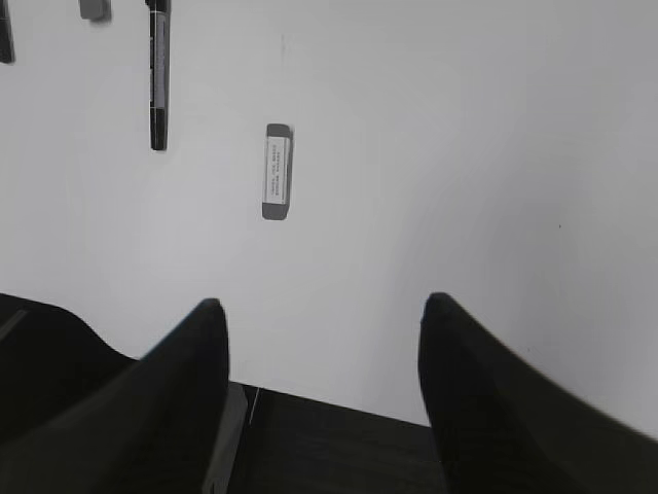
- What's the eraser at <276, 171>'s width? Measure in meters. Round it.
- Side to side, the width of the eraser at <276, 171> is about 0.02 m.
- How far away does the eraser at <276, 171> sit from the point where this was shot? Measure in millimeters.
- The camera is separated from the eraser at <276, 171> by 340 mm.
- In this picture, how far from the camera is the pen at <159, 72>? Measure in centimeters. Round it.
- The distance from the camera to the pen at <159, 72> is 34 cm.
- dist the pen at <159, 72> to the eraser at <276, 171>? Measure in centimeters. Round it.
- The direct distance between the pen at <159, 72> and the eraser at <276, 171> works out to 10 cm.
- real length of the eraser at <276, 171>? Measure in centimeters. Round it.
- Physically, the eraser at <276, 171> is about 7 cm in length.
